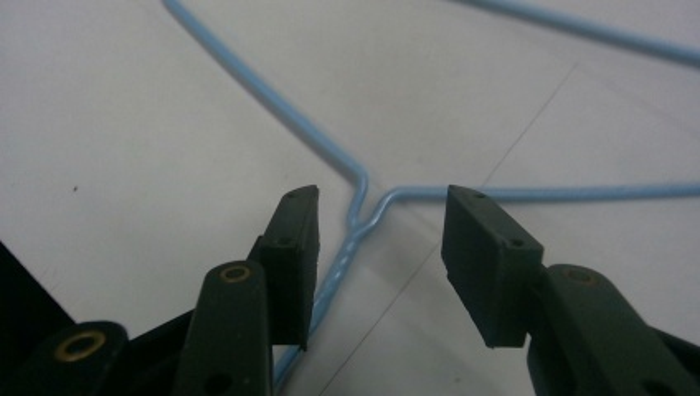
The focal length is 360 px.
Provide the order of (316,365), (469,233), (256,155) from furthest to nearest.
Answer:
1. (256,155)
2. (316,365)
3. (469,233)

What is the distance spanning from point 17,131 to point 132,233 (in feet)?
0.235

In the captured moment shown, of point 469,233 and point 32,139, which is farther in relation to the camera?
point 32,139

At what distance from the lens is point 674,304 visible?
122mm

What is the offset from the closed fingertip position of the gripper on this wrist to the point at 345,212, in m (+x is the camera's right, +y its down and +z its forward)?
(-0.010, -0.001, 0.023)

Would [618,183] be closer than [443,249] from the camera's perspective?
No

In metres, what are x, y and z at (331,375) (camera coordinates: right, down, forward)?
(-0.006, 0.060, 0.121)

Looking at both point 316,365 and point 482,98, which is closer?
point 316,365

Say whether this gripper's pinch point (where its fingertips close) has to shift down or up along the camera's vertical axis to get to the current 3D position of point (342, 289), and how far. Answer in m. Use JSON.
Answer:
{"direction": "down", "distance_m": 0.026}

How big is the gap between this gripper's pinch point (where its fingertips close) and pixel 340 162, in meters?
0.036

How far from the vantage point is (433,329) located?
123 millimetres

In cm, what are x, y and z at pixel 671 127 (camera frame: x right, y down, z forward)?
(12.5, -2.7, 13.8)

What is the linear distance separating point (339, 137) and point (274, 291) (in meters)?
0.082

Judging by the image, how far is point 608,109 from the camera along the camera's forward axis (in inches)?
5.57

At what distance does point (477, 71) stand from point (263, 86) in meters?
0.089

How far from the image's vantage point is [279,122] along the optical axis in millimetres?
146

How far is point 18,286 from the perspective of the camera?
0.428ft

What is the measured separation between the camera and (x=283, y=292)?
0.243 feet

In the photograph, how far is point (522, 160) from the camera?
0.138 metres

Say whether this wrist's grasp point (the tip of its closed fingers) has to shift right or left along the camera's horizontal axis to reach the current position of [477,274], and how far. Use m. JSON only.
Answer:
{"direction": "right", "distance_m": 0.020}

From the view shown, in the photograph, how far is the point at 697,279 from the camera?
0.407 ft

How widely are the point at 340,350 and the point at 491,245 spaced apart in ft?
0.237

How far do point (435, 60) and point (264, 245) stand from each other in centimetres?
11.6

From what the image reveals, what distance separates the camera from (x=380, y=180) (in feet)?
0.452

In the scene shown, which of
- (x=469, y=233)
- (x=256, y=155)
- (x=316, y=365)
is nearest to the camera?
(x=469, y=233)

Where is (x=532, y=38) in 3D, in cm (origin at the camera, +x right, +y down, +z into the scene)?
(7.8, -6.7, 15.1)

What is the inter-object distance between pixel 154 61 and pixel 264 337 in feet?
0.487
